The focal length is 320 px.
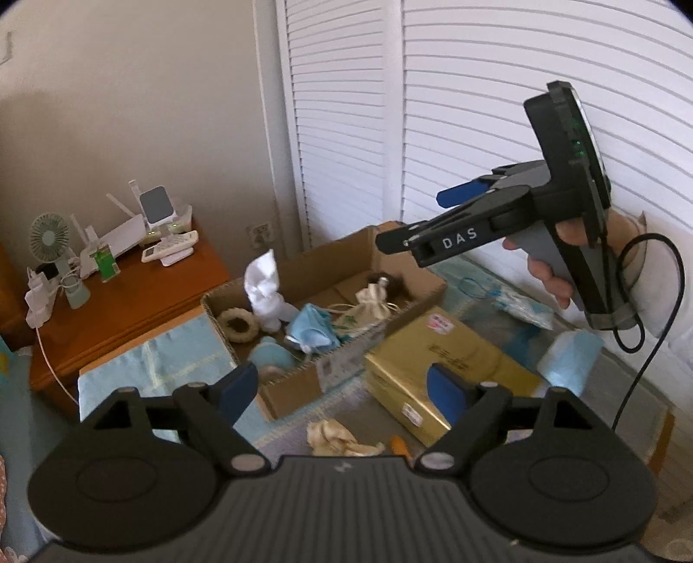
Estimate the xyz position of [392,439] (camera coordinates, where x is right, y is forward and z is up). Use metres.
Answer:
(0.044, 0.260, -0.131)

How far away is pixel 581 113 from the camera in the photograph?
118 millimetres

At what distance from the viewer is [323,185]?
837mm

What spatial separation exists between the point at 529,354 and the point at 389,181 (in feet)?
1.25

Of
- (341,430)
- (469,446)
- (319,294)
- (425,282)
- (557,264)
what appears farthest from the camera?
(319,294)

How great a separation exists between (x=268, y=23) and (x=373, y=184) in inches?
22.50

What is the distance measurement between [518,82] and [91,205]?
93.3cm

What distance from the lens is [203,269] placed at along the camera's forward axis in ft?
1.94

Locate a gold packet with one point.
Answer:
(448,360)

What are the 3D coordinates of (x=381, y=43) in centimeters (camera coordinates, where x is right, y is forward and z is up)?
(6.8, 43.5, 43.1)

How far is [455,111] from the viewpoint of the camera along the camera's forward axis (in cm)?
37.8

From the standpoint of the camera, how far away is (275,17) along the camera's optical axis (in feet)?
2.06

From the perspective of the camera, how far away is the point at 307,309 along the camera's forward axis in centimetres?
33.6

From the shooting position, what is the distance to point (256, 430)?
281 mm

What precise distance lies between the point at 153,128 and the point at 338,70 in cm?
49.1

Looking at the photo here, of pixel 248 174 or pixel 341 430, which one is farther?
pixel 248 174

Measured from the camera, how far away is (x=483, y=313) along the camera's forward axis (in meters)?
0.37

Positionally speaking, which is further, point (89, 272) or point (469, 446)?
point (89, 272)
